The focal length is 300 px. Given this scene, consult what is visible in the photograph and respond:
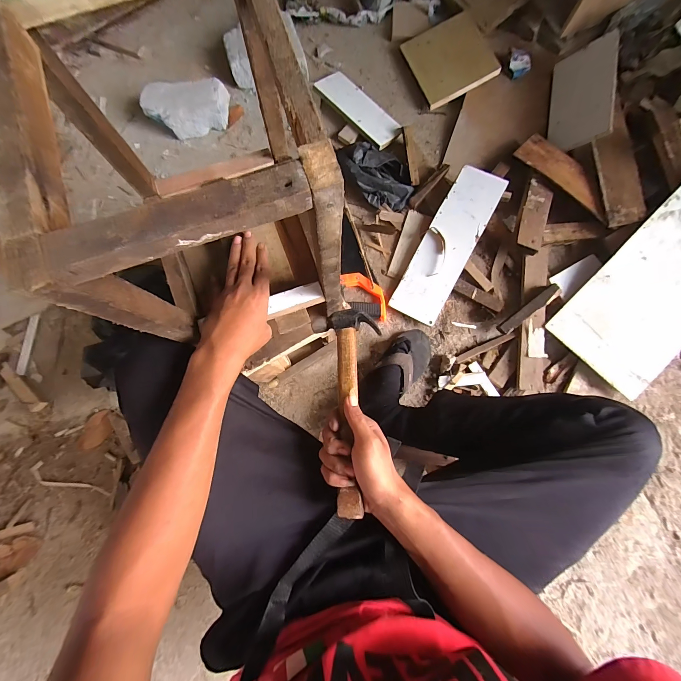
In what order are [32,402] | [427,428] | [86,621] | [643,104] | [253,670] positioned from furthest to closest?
1. [643,104]
2. [32,402]
3. [427,428]
4. [253,670]
5. [86,621]

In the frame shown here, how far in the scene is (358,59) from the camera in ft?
2.90

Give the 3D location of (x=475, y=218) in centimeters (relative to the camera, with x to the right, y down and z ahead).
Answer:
(33.1, -29.9, 72.6)

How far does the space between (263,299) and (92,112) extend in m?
0.25

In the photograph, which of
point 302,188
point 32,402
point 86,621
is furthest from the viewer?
point 32,402

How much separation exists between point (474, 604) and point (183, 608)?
2.267 feet

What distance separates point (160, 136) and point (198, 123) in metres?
0.14

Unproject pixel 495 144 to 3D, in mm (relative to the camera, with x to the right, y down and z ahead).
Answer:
(425, -536, 811)

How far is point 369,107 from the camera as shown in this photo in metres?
0.82

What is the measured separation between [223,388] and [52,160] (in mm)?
227

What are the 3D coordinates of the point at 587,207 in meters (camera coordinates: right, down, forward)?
(0.601, -0.323, 0.721)

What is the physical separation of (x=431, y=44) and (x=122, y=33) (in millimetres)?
921

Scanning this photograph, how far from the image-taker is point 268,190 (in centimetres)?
18.7

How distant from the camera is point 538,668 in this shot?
281 millimetres

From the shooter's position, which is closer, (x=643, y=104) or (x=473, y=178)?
(x=473, y=178)

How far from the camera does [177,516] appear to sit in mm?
273

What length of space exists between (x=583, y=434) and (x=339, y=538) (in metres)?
0.38

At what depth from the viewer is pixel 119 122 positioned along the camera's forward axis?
34.00 inches

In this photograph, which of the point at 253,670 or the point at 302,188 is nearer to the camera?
the point at 302,188

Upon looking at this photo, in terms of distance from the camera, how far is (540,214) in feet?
2.41

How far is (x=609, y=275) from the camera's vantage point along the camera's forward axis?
0.69 meters

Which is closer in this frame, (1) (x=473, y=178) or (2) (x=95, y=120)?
(2) (x=95, y=120)

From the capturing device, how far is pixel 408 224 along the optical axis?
2.511 feet
